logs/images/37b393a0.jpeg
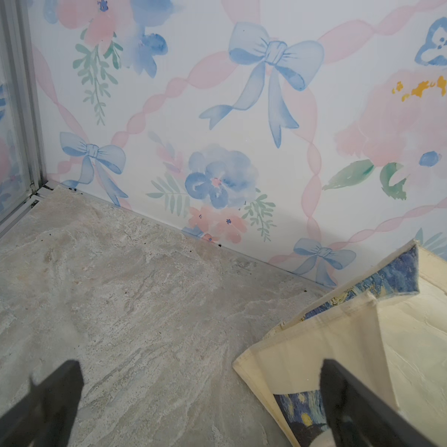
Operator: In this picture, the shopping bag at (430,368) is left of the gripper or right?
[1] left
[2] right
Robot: [2]
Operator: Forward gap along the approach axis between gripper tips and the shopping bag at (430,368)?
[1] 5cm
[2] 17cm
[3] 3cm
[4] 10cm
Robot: [2]
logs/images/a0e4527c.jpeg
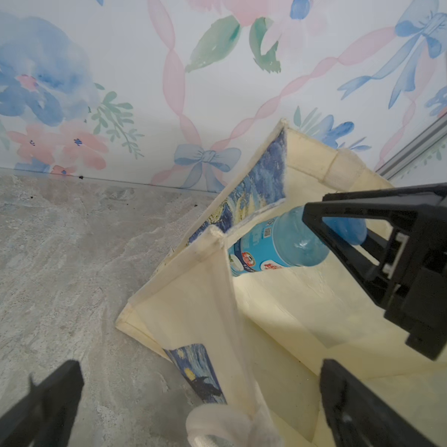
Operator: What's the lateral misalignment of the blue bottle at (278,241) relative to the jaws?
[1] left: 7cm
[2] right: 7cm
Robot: [2]
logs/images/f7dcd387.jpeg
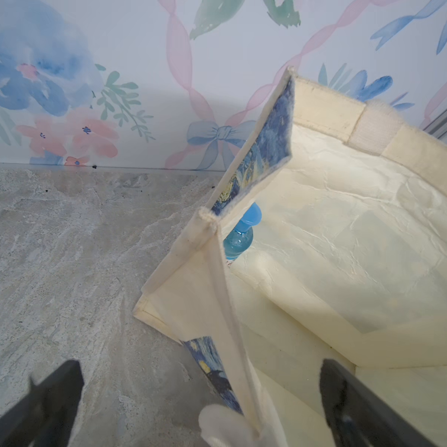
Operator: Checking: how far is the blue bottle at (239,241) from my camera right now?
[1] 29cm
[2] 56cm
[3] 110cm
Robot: [1]
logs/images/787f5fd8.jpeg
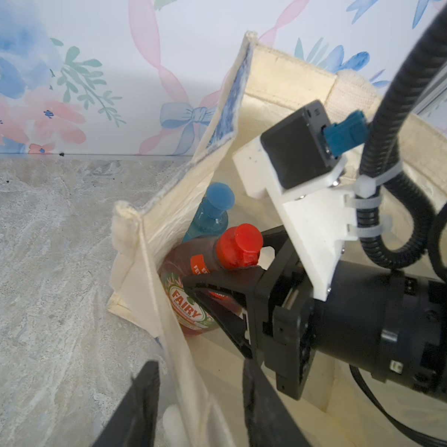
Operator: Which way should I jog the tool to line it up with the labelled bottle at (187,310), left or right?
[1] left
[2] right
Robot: [1]
